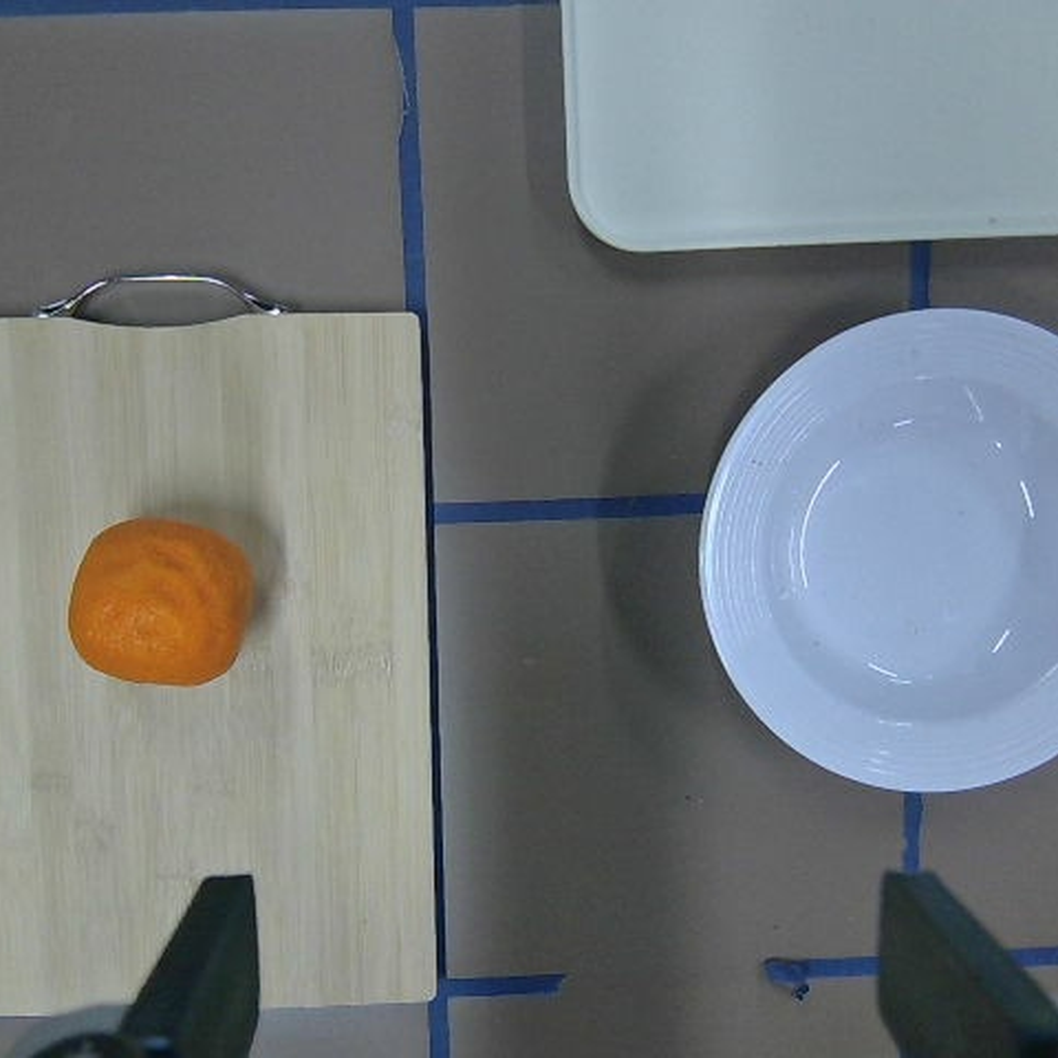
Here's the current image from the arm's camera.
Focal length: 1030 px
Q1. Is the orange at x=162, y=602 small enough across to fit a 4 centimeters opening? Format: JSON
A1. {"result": false}

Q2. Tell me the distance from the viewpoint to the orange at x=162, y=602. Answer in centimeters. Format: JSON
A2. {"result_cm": 42.4}

